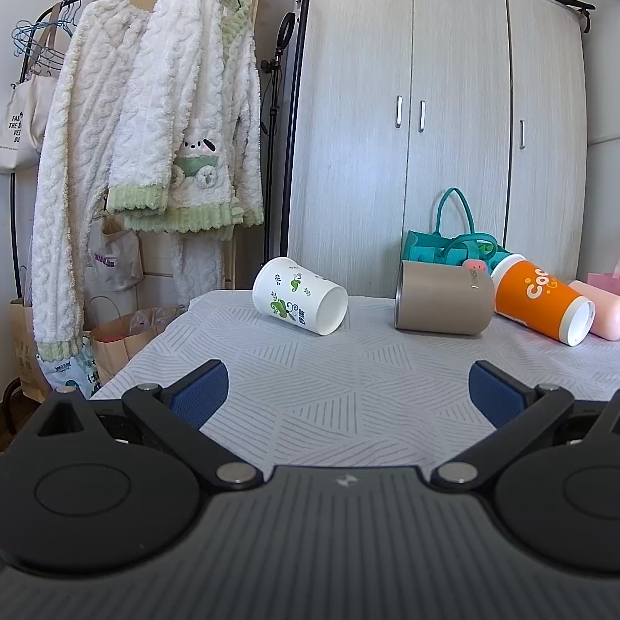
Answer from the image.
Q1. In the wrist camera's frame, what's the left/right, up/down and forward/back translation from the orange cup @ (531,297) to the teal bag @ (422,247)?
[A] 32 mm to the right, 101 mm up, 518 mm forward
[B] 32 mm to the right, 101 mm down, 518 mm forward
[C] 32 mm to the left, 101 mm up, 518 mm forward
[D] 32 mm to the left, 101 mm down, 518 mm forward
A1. C

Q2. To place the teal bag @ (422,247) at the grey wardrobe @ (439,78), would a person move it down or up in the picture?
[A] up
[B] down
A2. A

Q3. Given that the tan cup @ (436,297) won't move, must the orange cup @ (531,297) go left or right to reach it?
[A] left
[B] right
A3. A

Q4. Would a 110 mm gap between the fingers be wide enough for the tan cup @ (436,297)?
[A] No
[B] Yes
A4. B

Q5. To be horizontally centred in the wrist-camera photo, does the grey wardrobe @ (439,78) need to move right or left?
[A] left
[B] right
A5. A

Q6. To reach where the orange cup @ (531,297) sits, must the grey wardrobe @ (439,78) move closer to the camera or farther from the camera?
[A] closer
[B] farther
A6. A

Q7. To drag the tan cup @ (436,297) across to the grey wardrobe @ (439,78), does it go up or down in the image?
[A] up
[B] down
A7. A

